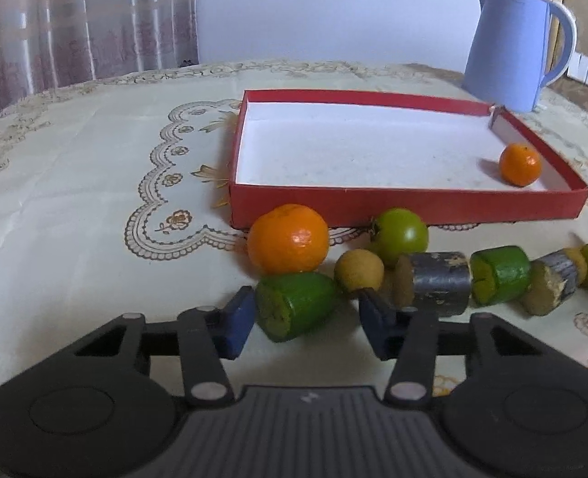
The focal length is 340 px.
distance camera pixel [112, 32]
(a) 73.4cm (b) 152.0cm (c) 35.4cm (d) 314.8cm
a
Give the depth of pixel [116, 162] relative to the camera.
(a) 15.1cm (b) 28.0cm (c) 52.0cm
b
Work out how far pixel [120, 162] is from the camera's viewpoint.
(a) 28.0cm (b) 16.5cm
a
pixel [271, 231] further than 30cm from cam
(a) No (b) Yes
a
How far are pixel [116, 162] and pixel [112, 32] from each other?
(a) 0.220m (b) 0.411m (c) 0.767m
c
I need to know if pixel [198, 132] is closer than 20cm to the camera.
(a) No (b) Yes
a
